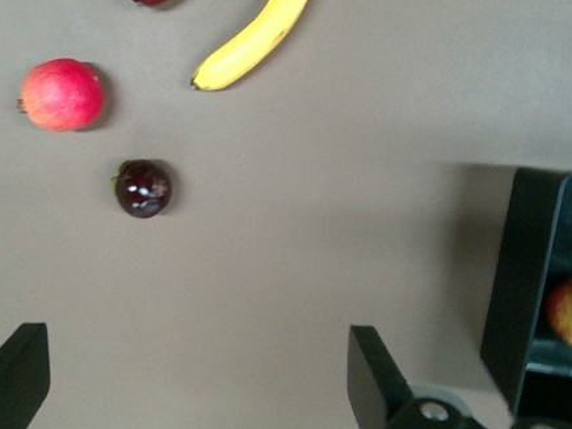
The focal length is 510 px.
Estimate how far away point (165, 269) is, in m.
0.580
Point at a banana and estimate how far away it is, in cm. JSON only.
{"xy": [242, 54], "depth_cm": 50.4}
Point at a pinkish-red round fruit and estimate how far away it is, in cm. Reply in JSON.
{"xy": [61, 100], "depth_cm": 50.0}
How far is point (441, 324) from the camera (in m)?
0.560
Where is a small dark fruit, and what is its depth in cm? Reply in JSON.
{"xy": [142, 180], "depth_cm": 51.7}
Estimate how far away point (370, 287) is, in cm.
56.1
